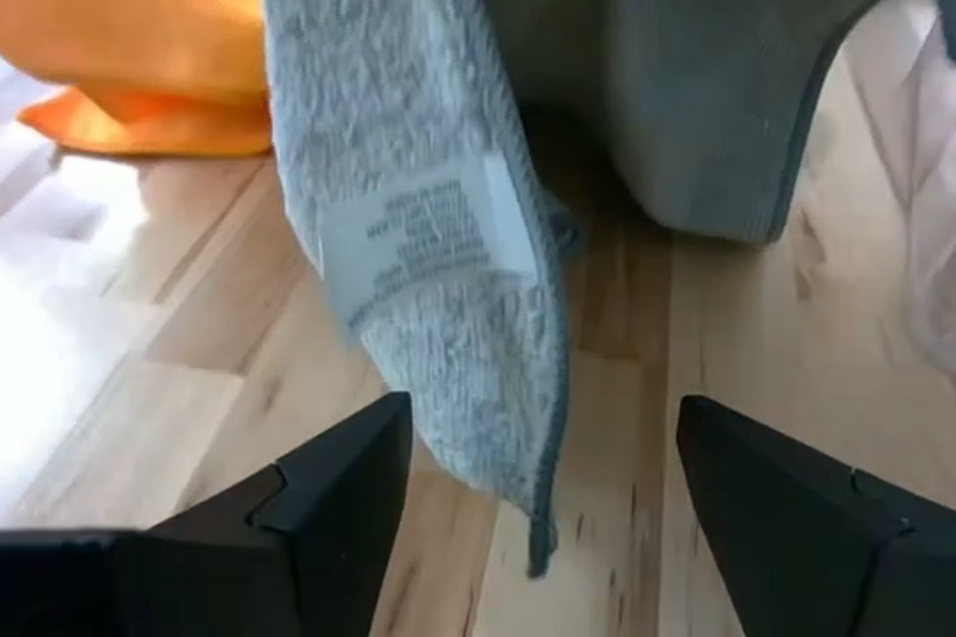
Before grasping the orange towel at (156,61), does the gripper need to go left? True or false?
True
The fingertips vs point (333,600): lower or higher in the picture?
Higher
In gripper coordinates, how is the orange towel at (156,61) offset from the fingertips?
Left by 5.9 inches, up by 3.0 inches and forward by 5.9 inches
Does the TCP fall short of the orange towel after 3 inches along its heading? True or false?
True
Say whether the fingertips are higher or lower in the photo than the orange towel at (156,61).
Lower
